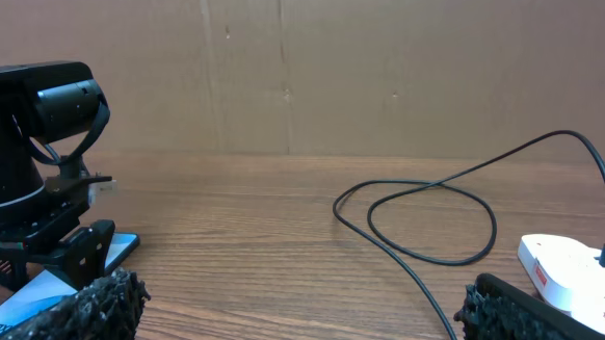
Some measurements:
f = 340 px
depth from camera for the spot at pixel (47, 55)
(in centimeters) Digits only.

68.2

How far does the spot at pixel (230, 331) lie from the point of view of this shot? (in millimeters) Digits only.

302

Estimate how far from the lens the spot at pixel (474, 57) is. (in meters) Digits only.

0.521

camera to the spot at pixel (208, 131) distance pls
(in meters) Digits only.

0.674

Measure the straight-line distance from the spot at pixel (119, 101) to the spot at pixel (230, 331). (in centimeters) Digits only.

57.2

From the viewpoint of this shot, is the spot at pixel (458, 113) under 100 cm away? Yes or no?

yes

